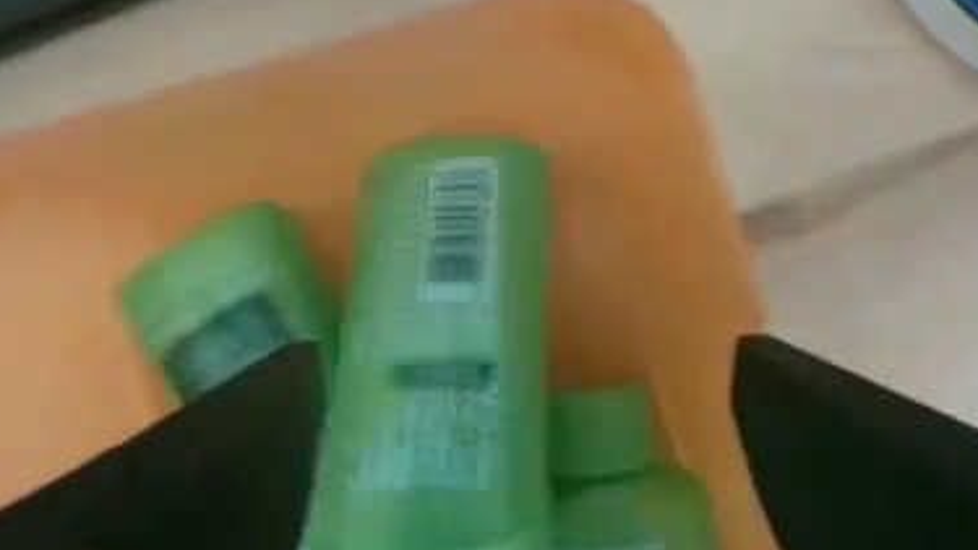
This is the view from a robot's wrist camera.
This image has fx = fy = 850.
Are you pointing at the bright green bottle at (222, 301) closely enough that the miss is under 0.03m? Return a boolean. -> false
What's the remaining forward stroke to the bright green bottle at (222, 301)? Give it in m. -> 0.043
